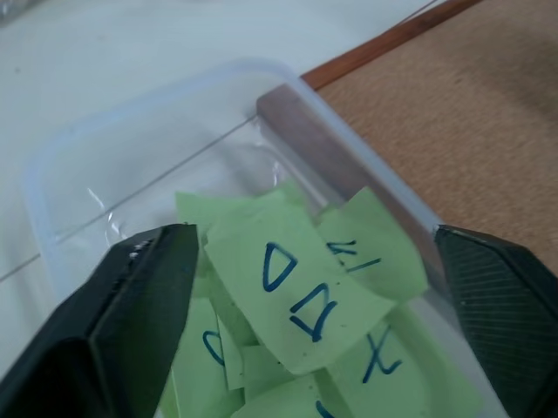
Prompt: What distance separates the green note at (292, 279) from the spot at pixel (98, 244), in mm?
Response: 111 millimetres.

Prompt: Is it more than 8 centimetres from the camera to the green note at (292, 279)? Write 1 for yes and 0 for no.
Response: 1

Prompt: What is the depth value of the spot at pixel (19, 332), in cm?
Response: 16 centimetres.

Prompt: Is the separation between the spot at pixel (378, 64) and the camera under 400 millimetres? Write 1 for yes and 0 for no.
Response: 1

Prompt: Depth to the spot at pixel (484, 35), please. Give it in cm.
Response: 28 centimetres.

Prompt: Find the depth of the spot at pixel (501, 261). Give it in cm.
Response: 7 centimetres.

